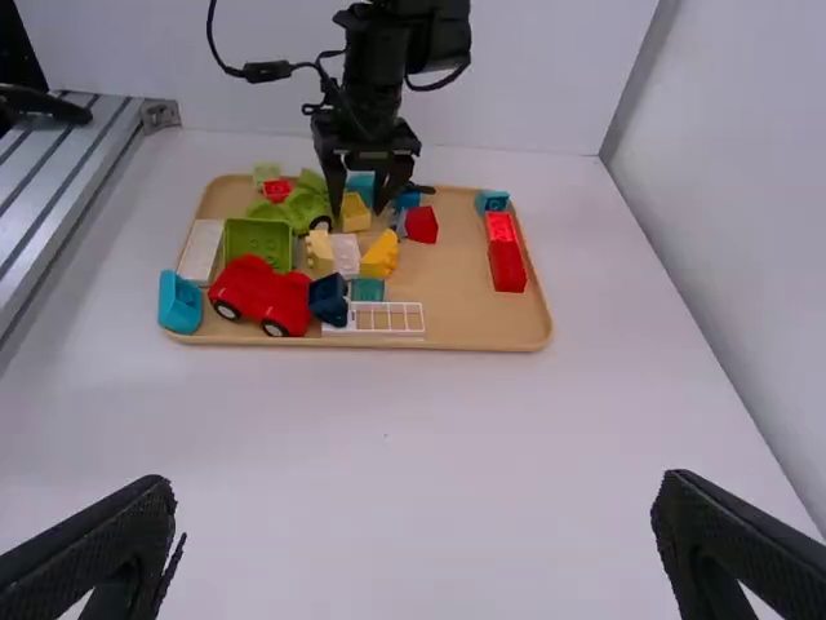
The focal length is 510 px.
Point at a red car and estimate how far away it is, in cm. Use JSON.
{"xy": [248, 289], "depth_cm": 45.8}
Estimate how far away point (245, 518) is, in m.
0.360
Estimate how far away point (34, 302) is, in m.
0.457
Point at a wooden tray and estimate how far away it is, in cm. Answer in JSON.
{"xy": [469, 317], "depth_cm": 51.8}
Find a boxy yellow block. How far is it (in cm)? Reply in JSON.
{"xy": [380, 261], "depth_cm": 51.4}
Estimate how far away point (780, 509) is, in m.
0.416
